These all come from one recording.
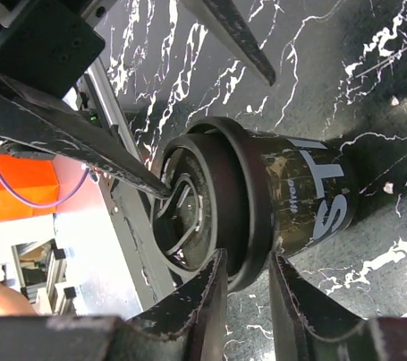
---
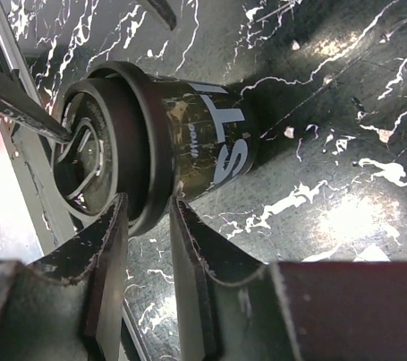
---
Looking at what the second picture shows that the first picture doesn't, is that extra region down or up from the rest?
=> down
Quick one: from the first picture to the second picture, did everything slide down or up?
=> up
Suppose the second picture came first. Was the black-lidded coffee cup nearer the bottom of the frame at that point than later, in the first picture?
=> no
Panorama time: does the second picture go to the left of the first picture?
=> no
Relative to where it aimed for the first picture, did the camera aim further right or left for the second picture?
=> right
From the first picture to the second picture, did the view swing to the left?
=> no
